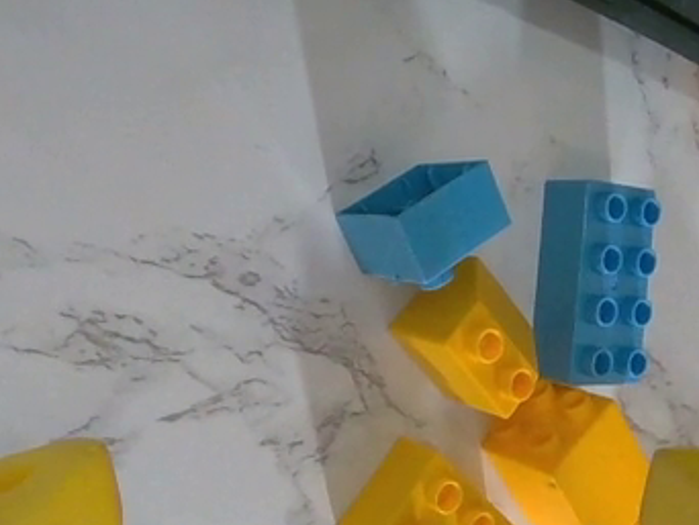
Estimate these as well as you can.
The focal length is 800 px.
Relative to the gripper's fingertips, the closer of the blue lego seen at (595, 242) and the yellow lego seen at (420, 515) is the yellow lego.
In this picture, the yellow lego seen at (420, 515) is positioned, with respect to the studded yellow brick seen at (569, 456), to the left.
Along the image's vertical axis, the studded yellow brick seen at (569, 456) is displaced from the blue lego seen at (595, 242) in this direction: down.
